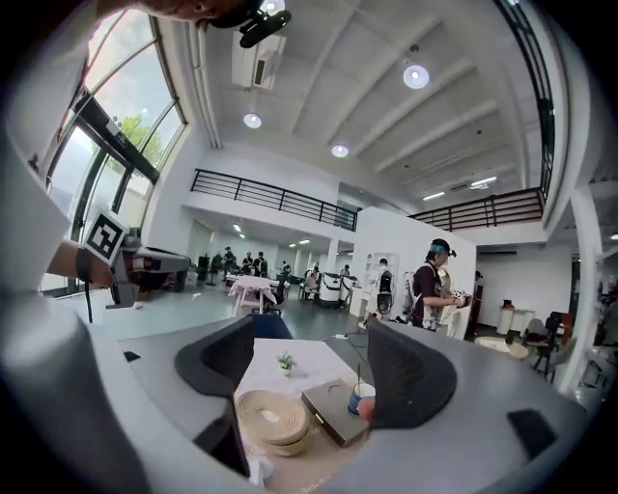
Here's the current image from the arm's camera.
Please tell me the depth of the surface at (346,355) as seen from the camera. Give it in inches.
70.3

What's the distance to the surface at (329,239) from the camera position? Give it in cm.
543.1

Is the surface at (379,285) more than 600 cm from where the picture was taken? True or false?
false

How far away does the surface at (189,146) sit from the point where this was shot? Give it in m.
2.899

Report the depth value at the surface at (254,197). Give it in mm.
4436

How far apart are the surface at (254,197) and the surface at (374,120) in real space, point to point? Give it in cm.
488.4

